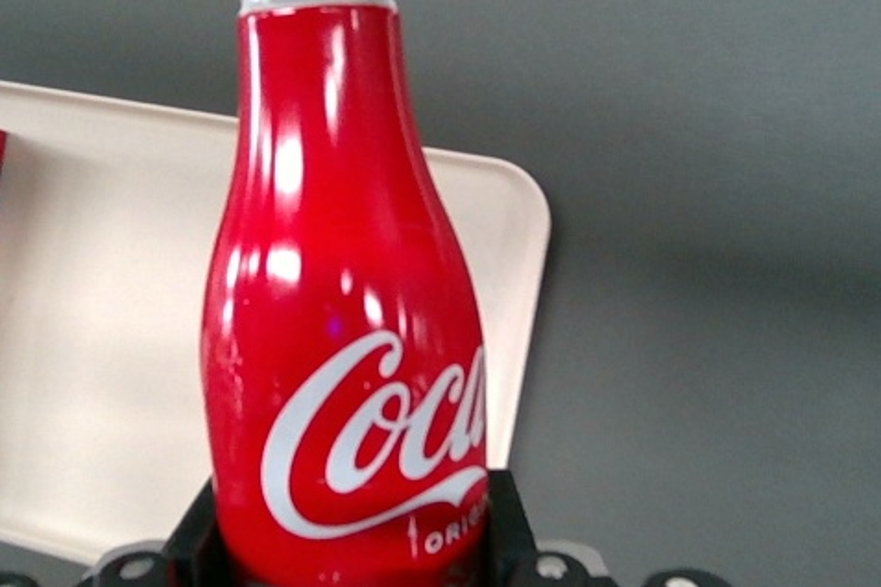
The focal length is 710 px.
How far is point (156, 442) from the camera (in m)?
0.40
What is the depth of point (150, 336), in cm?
40.6
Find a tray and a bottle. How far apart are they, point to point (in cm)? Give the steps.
Tray: pixel (80, 447), depth ≈ 40.8 cm
Bottle: pixel (342, 342), depth ≈ 10.2 cm
Difference in the image plane ≈ 20.0 cm
Depth difference = 40.8 - 10.2 = 30.6 cm
Straight-line distance = √(difference in the image plane² + depth difference²) = √(20.0² + 30.6²) = 36.6 cm
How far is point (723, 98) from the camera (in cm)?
37.3
